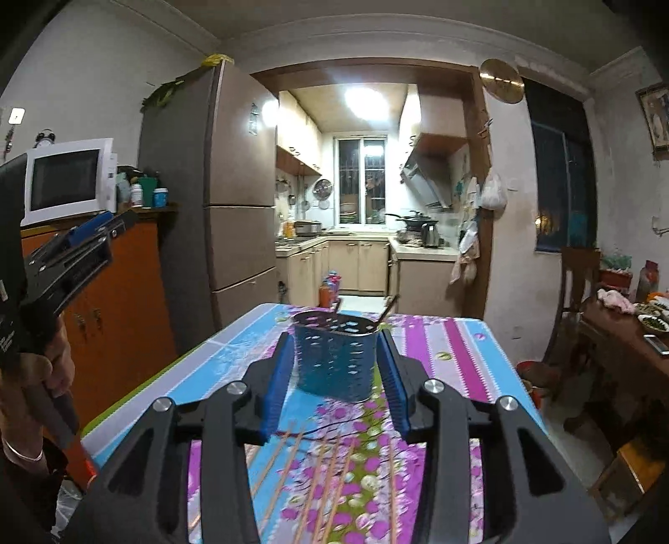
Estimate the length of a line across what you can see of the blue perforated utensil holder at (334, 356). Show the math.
True size ≈ 15.9 cm
Edge pixels: (330, 398), (336, 312)
Apparent size = sqrt((336 - 330)^2 + (398 - 312)^2) = 86 px
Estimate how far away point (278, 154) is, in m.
2.172
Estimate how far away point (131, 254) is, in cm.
76.3
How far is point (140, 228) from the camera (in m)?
0.797
